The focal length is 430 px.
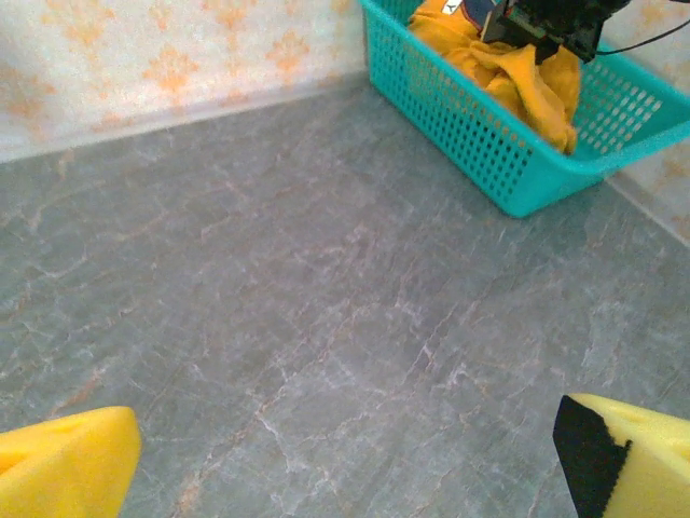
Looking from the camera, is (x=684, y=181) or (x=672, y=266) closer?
(x=672, y=266)

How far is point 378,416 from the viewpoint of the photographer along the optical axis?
0.303 meters

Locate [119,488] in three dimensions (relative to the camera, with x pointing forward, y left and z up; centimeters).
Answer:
(8.6, 4.5, -4.7)

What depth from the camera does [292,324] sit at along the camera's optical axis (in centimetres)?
33.6

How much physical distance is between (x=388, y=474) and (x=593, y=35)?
0.389 m

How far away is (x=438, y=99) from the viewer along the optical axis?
17.83 inches

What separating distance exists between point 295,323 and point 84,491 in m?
0.263

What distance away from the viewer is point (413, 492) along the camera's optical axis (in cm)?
27.6

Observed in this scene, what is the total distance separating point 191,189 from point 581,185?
411 mm

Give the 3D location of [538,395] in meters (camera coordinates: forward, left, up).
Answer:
(0.334, -0.157, -0.107)

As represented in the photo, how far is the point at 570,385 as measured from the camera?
0.344m

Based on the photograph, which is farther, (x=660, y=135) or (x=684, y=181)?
(x=684, y=181)

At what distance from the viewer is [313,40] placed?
0.520 metres

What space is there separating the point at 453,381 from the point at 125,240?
29.2 centimetres

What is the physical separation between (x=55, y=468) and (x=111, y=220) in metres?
0.343

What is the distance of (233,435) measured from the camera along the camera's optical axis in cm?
27.9

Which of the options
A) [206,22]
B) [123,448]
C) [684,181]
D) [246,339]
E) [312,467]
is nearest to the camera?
[123,448]

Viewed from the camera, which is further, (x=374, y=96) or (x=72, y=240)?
(x=374, y=96)

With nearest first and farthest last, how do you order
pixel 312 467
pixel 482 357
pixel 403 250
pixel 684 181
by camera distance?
1. pixel 312 467
2. pixel 482 357
3. pixel 403 250
4. pixel 684 181

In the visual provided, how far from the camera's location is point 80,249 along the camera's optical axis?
0.344 meters

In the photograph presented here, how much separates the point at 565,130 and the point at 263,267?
320mm

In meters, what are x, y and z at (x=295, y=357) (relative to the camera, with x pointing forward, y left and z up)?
(0.319, 0.033, -0.073)

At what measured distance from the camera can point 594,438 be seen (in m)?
0.081
